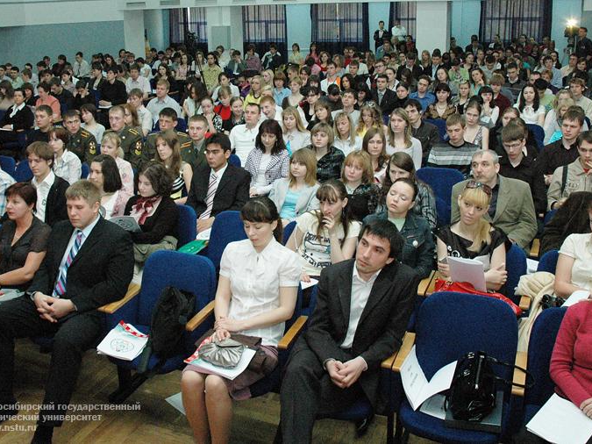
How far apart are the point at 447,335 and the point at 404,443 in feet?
2.12

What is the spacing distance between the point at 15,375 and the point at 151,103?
6085 millimetres

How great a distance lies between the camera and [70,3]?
16.5 metres

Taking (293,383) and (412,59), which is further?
(412,59)

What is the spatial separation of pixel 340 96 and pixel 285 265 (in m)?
5.74

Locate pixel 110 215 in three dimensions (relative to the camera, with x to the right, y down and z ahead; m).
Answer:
(-1.38, -0.05, 4.88)

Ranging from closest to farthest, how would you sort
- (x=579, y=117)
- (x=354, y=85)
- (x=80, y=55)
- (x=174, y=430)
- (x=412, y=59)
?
(x=174, y=430), (x=579, y=117), (x=354, y=85), (x=412, y=59), (x=80, y=55)

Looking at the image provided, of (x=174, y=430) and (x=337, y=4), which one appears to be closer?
(x=174, y=430)

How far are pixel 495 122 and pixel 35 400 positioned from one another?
578cm

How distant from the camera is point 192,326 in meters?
3.39

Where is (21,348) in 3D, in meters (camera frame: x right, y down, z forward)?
(-1.84, 0.85, 4.42)

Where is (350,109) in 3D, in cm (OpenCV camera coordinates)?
(66, -138, 797)

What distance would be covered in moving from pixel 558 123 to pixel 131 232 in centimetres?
494

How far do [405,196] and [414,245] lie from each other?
29cm

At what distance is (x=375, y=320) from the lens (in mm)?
3077

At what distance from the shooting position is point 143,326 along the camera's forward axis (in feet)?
12.2

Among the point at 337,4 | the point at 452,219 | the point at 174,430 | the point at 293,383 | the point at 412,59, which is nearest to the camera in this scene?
the point at 293,383

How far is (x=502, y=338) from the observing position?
9.87 ft

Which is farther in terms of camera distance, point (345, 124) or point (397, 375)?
point (345, 124)

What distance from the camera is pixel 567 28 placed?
15.6m

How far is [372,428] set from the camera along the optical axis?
137 inches

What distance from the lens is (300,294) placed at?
3518 millimetres

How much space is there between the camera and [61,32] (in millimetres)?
16452
